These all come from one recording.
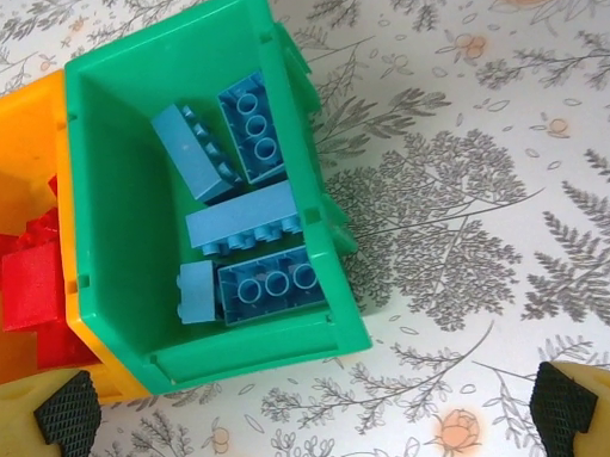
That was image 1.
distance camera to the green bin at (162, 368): 23.7 centimetres
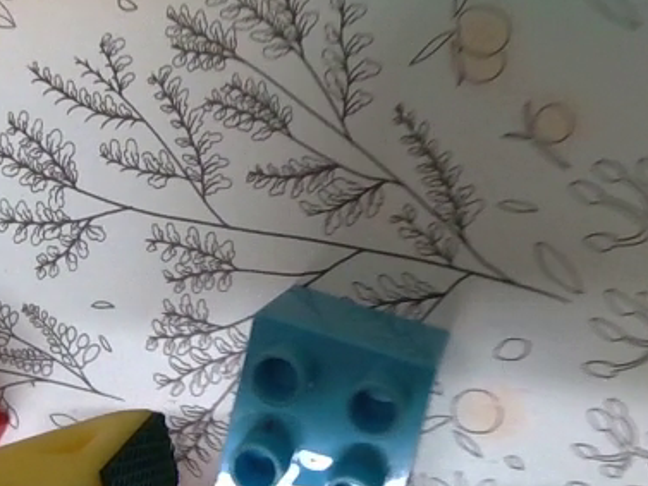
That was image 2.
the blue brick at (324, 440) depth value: 11.4 centimetres
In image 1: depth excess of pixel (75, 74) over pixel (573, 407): 16.4 centimetres
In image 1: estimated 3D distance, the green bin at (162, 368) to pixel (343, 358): 9.3 centimetres
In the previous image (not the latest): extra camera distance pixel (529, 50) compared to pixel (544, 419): 15.8 centimetres
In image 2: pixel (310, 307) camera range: 12.0 centimetres
